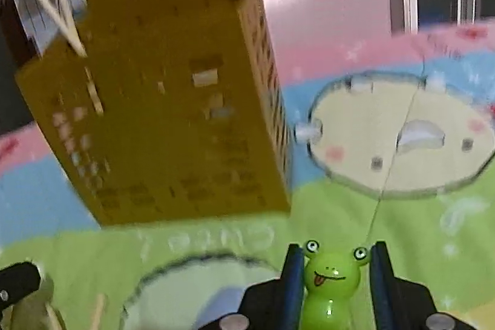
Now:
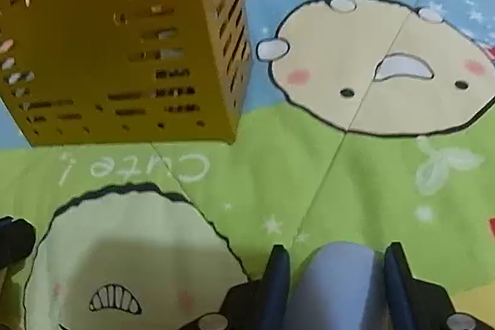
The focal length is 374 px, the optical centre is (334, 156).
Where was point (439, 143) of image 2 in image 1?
[455, 196]
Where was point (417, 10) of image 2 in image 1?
[424, 80]
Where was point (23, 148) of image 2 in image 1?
[94, 228]
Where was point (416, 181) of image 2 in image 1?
[440, 226]
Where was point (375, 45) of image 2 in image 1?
[394, 118]
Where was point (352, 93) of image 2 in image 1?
[381, 162]
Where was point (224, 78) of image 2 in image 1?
[279, 162]
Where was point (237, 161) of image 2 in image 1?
[297, 229]
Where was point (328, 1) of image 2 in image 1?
[348, 82]
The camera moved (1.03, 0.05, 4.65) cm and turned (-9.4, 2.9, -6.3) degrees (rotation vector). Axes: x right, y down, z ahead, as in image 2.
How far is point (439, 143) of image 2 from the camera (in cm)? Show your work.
In image 1: (455, 196)
Lens distortion: small
Without the rotation = (455, 196) rotated by (9.4, -2.9, 6.3) degrees = (432, 146)
Disparity in x = 432 - 439 = -7 px, too small to triangulate
Depth by eye ≈ 17.1 cm
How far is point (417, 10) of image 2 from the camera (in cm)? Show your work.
In image 1: (424, 80)
Lens distortion: too large to triangulate
Depth by eye ≈ 25.6 cm
